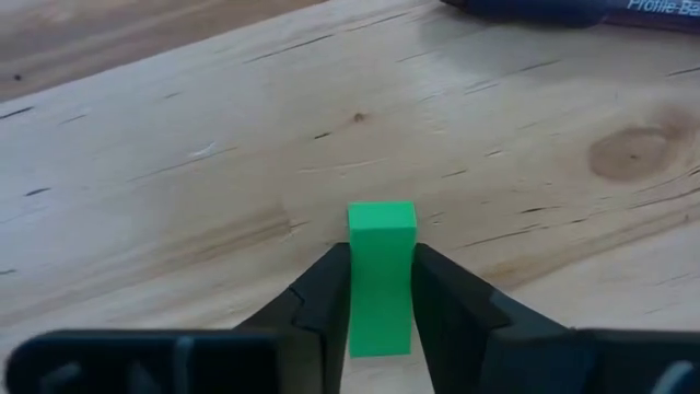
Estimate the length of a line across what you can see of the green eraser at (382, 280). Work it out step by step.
Physical size ≈ 4.3 cm
Edge pixels: (382, 203), (383, 355)
Size in the image = √((383 - 382)² + (355 - 203)²) = 152 px
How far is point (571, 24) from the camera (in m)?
0.084
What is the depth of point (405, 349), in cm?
10.0
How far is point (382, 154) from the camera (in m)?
0.090
